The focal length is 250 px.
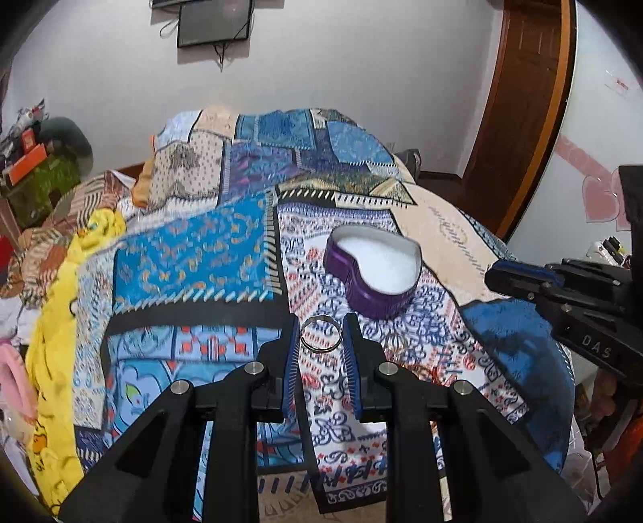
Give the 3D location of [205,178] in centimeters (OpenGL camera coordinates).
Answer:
(-28.1, 19.3, -52.5)

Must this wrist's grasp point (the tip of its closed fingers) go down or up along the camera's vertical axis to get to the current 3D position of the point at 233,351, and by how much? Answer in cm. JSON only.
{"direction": "down", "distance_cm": 3.7}

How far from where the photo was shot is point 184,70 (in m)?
0.922

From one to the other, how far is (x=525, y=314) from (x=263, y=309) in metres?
0.299

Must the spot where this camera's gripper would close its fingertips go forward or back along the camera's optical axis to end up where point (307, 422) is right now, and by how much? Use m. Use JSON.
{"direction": "forward", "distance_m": 0.021}

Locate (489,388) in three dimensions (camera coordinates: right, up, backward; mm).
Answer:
(137, -107, -148)

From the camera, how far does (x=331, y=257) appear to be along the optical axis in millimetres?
237

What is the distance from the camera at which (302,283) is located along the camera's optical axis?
24.8 centimetres

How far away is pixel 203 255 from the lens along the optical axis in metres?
0.257

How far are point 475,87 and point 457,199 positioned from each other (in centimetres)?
105.6

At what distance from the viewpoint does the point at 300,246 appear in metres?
0.285

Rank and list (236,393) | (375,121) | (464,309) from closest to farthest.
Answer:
(236,393), (464,309), (375,121)

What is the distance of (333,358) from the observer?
7.51 inches

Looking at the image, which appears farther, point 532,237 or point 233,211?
point 532,237

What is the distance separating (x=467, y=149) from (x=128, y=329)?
2507mm

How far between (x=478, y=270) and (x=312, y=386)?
27.3cm

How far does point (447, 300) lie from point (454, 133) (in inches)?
84.48

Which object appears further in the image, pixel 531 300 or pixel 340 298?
pixel 340 298

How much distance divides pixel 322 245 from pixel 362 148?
0.592 metres

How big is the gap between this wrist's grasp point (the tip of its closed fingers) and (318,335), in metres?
0.082

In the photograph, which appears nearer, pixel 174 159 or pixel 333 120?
pixel 174 159

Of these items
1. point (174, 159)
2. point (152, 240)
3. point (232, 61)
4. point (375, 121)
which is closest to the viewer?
point (152, 240)

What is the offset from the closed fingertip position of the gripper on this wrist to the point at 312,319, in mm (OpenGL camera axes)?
(-9, -19, -88)

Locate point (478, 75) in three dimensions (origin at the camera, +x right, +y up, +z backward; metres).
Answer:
(1.315, 1.539, -1.323)

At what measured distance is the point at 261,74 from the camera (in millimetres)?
1107

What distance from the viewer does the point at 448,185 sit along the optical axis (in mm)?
2016

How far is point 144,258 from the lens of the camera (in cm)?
23.3
